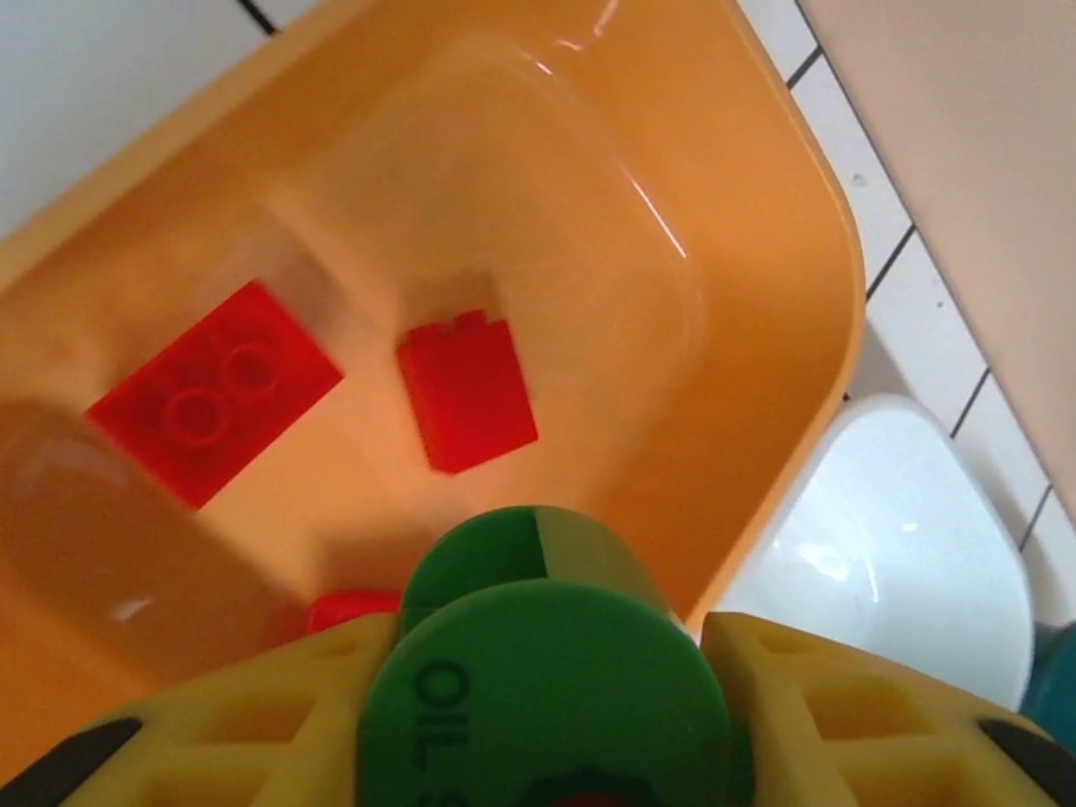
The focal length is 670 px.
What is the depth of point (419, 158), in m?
0.20
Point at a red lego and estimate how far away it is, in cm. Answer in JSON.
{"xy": [204, 407], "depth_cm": 15.4}
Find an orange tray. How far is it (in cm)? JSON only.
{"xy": [599, 175], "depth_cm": 22.8}
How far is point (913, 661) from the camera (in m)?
0.29
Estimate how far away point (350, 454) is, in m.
0.19
